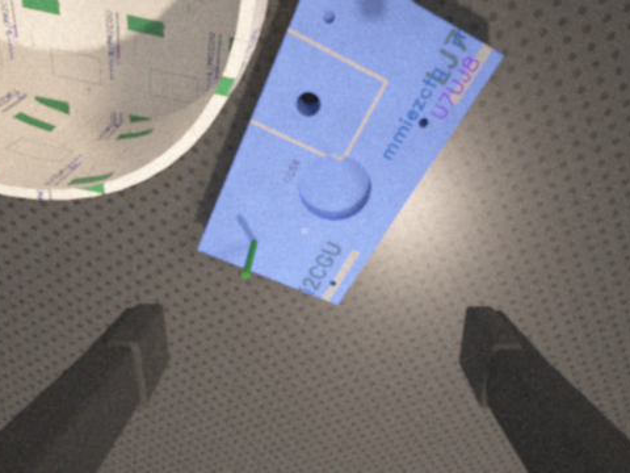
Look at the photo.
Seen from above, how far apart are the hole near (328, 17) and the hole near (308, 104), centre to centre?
1.8 inches
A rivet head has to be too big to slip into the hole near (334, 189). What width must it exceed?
1.8 inches
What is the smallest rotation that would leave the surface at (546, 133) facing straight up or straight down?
0°
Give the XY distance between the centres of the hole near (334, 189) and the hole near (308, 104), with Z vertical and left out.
2.1 inches
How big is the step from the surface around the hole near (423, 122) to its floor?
0.3 inches
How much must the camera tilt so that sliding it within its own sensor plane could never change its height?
32°
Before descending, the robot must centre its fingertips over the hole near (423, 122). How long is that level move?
2.4 inches
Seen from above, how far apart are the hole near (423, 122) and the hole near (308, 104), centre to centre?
2.6 inches
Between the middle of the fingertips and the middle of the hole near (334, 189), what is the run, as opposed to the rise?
0.9 inches
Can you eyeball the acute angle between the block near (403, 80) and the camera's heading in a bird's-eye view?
23°
